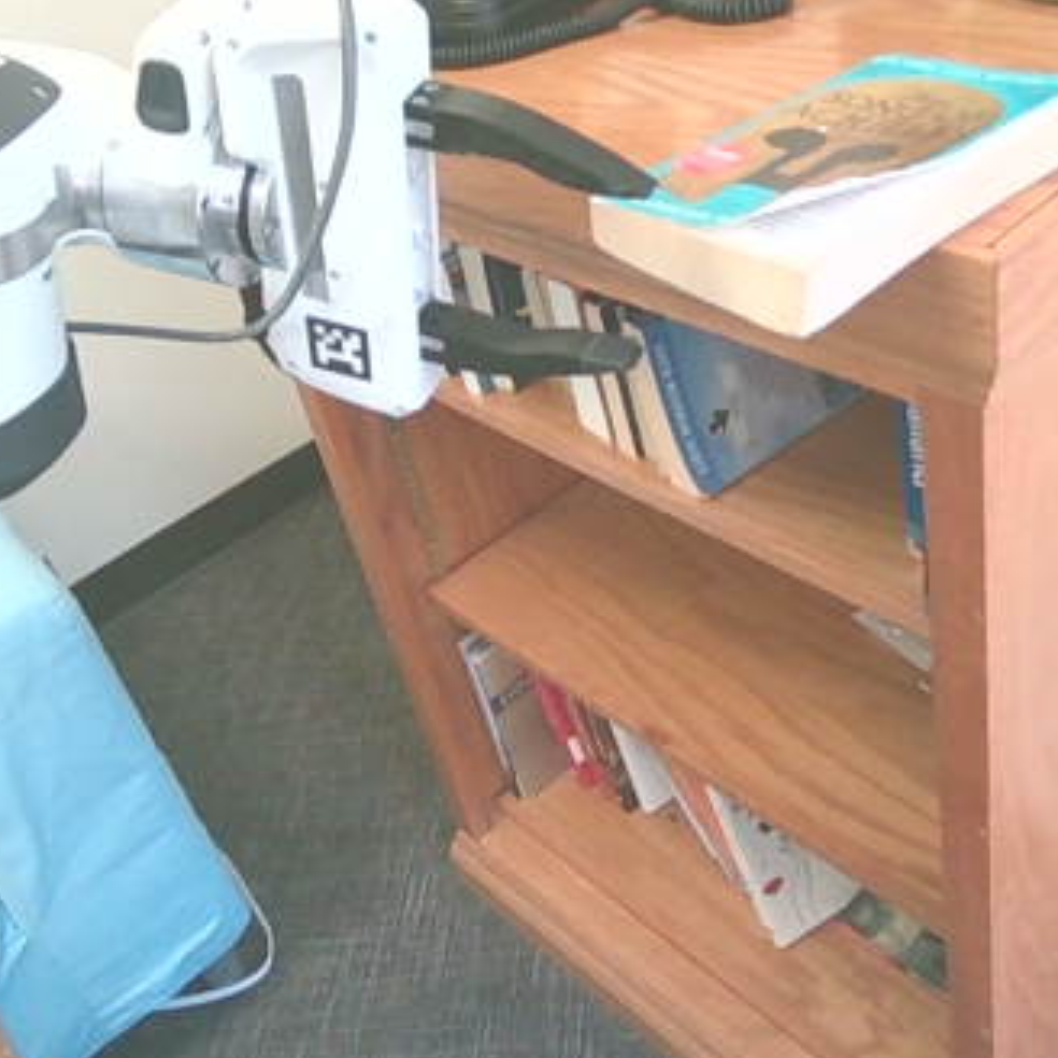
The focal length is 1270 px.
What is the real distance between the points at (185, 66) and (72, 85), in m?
0.080
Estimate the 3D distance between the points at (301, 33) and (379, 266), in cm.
10.5
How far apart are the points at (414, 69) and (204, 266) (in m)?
0.127
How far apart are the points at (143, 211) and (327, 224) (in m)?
0.074
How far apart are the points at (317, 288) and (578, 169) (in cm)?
14.7
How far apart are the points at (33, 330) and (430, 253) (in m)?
0.163
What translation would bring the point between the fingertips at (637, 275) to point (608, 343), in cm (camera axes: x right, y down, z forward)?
-1.3, 2.7, 2.8
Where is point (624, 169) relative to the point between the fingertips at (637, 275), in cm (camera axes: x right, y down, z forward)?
-0.4, -3.9, -3.0
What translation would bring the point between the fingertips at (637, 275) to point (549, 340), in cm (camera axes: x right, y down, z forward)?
-3.9, 2.6, 2.7
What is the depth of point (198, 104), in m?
0.496
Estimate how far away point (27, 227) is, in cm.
49.0
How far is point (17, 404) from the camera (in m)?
0.510
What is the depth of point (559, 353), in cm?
55.2
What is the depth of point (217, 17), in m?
0.495
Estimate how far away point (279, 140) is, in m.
0.517
